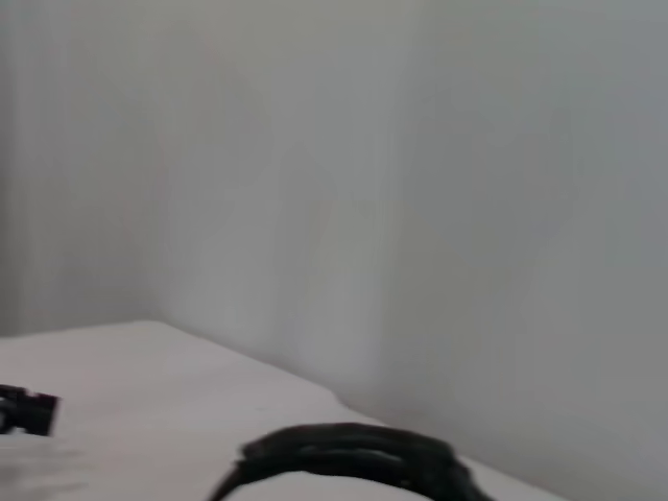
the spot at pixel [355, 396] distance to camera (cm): 66
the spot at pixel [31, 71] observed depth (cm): 123
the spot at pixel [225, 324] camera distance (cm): 82
